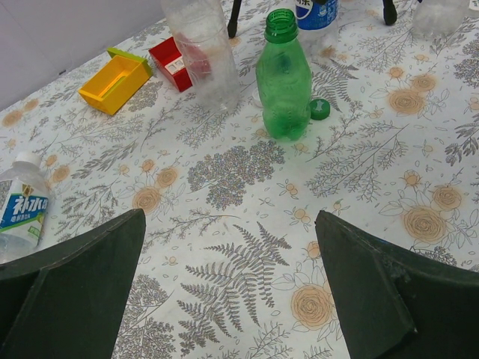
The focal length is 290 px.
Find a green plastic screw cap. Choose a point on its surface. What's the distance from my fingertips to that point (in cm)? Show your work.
Where the fingertips would meet: at (230, 217), depth ≈ 14.9 cm
Green plastic screw cap: at (319, 106), depth ≈ 39.2 cm
Ahead = object depth − fingertip depth = 39.2 − 14.9 = 24.3 cm
Right of the fingertips ≈ 11.7 cm
Down from the fingertips ≈ -11.9 cm
Distance = √(ahead² + right² + down²) = √(24.3² + 11.7² + (-11.9)²) = 29.5 cm
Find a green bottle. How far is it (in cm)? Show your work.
Position in the image: (283, 72)
Edge pixels: (256, 74), (310, 74)
Size in the image = 310 − 256 = 54 px
Real size ≈ 5.8 cm
Distance from the camera = focal length × real size / size in the image = 290 × 5.8 / 54 = 31.1 cm
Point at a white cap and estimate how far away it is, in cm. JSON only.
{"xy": [25, 156], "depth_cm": 40.7}
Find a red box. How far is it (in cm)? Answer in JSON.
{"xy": [167, 56], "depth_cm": 52.2}
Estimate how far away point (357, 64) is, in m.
0.433
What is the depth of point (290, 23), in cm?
26.6
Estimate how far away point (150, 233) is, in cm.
36.3
